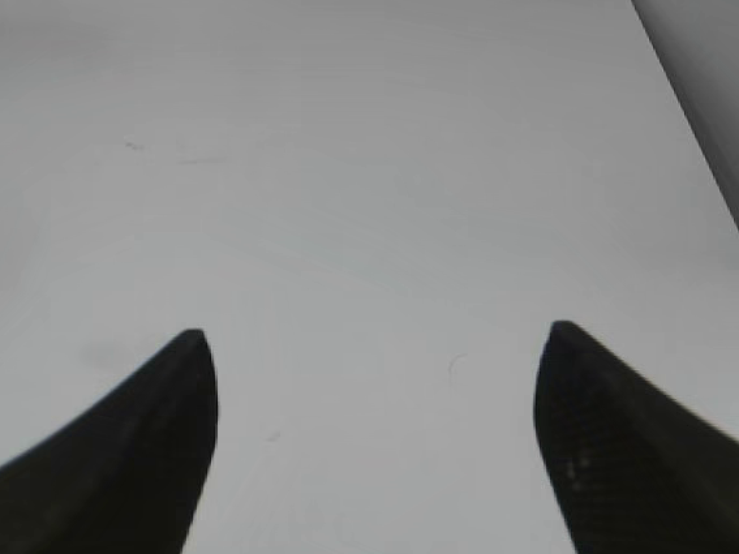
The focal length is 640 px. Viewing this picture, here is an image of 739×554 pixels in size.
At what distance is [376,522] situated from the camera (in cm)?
30.5

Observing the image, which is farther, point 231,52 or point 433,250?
point 231,52

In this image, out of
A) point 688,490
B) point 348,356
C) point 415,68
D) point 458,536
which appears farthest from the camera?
point 415,68

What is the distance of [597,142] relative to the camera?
18.10 inches

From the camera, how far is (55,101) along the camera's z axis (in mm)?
465

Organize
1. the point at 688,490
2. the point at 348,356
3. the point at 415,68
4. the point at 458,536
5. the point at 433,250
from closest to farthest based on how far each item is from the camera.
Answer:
the point at 688,490 < the point at 458,536 < the point at 348,356 < the point at 433,250 < the point at 415,68

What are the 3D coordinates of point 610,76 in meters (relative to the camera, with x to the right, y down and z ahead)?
(0.194, -0.161, 0.504)

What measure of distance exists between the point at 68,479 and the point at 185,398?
0.096ft

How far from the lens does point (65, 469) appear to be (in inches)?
2.99

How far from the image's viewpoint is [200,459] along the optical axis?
0.367ft

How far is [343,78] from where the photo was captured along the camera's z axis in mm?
492

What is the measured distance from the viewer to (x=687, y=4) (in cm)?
54.6

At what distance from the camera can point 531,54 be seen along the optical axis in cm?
51.8

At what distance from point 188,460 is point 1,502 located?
0.125 feet

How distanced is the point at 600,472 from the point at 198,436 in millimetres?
65

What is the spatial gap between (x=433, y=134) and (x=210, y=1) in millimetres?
241

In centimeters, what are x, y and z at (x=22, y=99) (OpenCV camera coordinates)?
(-24.9, -12.8, 46.5)

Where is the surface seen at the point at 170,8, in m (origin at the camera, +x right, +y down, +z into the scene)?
(-0.167, -0.226, 0.536)

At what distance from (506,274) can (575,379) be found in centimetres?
29.1

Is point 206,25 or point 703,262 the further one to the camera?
point 206,25

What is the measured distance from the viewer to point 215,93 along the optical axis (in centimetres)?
47.7

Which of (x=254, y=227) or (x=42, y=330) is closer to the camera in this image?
(x=42, y=330)

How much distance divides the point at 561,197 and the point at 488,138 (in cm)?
7.1
